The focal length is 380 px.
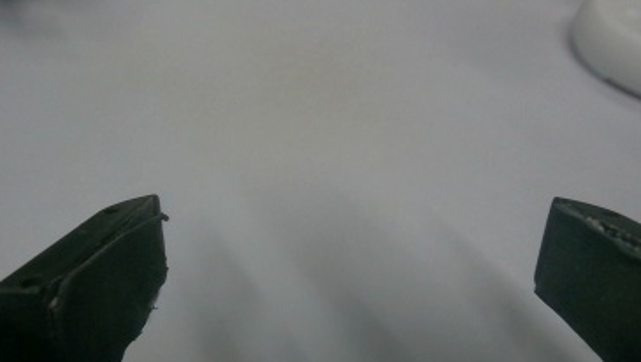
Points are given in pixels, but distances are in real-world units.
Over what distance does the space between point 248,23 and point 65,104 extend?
4.95 inches

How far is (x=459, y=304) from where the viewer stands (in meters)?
0.140

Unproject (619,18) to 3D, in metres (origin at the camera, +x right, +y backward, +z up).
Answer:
(0.173, -0.226, 0.094)

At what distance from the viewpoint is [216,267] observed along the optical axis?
0.474 feet

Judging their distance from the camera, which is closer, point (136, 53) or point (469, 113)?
point (469, 113)

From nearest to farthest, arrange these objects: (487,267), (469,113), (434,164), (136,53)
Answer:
(487,267), (434,164), (469,113), (136,53)

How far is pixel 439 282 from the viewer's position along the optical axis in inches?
5.71

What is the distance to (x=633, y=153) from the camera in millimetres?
195

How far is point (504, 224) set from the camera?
0.163m

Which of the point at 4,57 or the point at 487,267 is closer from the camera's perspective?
the point at 487,267

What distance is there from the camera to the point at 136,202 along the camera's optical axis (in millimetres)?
83

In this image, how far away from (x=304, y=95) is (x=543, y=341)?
0.157 metres

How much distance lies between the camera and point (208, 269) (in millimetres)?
143

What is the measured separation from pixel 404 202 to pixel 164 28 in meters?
0.199

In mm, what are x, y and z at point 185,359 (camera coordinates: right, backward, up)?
(-45, -123, -59)

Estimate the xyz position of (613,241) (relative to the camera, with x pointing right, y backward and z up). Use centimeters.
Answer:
(5.4, -7.2, -1.1)

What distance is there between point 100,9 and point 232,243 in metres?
0.220

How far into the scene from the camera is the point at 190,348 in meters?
0.125

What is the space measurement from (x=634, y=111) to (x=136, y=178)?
266mm

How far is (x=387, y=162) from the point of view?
0.602ft

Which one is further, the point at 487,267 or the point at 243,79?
the point at 243,79

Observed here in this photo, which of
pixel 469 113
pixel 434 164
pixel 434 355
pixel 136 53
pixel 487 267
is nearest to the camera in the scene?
pixel 434 355

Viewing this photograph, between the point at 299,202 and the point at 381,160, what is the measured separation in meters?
0.047
